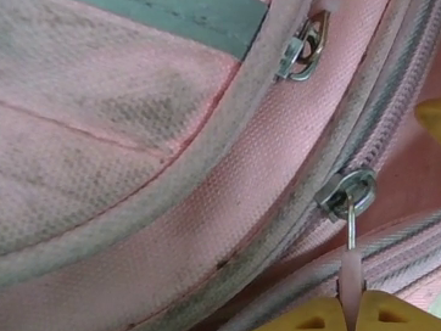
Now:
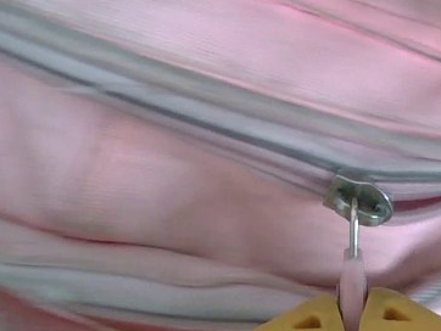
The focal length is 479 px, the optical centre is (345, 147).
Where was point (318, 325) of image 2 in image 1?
on the gripper
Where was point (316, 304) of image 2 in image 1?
on the gripper
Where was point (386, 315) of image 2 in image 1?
on the gripper
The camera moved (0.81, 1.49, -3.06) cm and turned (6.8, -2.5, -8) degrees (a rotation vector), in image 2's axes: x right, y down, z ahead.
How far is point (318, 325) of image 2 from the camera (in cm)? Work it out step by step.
Match in image 1: it moves with the camera, so can't triangulate
Depth by eye ≈ 8.1 cm
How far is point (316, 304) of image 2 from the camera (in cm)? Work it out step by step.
Match in image 1: it moves with the camera, so can't triangulate
Depth by eye ≈ 8.6 cm
